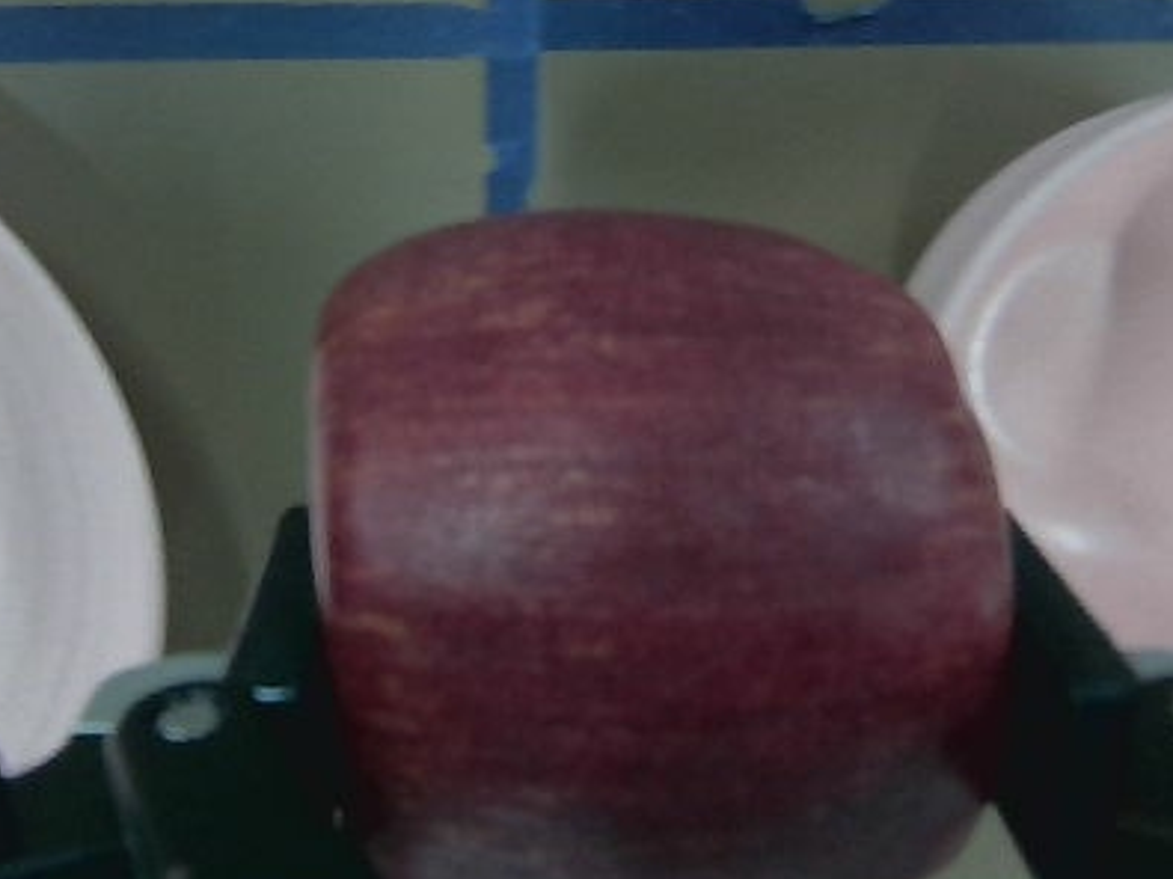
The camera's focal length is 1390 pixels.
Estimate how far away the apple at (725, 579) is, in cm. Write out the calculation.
Real span ≈ 6.3 cm
Opposite edges: (323, 598), (1008, 567)
Span in the image = √((1008 − 323)² + (598 − 567)²) = 686 px
Depth = focal length × real span ÷ span in the image = 1390 × 6.3 ÷ 686 = 12.8 cm
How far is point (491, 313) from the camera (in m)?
0.13
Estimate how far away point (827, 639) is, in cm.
11.7
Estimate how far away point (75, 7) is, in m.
0.24
